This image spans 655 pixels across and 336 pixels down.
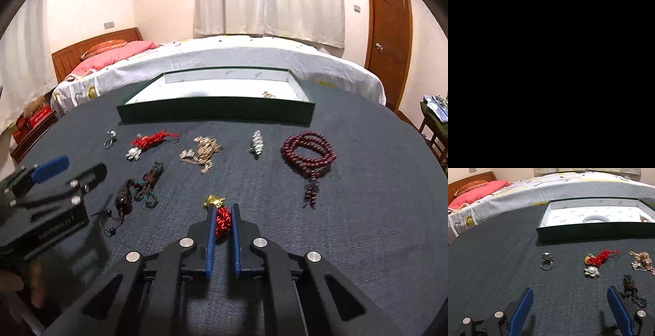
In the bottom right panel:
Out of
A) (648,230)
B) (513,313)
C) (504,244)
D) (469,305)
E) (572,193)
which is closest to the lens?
(513,313)

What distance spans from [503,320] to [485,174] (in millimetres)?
2363

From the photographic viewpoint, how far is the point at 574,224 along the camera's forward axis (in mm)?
223

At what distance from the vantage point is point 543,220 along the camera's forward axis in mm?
303

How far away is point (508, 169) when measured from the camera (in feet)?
5.698

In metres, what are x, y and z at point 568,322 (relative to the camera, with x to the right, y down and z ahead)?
(0.017, 0.079, 0.122)

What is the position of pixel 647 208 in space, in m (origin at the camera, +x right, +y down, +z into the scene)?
(0.305, -0.149, 0.297)

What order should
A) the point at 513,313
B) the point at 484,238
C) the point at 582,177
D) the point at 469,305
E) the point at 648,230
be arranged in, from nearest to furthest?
the point at 513,313, the point at 469,305, the point at 648,230, the point at 484,238, the point at 582,177

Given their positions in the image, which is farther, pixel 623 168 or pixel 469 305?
pixel 623 168

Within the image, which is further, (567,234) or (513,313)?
(567,234)

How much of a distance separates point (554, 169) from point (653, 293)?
201.9 centimetres

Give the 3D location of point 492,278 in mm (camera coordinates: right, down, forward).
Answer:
(-107, 46, 201)

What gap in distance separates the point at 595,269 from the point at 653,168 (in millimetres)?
2381

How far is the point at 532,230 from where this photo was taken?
320mm

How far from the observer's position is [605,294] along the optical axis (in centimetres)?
13.9

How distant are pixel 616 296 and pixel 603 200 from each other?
0.377m

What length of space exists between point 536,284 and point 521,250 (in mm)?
101

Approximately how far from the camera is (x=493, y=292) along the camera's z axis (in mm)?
175

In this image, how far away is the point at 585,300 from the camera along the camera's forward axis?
0.457 ft

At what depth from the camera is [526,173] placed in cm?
176.7

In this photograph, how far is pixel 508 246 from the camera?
27.8cm

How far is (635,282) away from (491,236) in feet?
1.263

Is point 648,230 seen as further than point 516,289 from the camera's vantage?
Yes
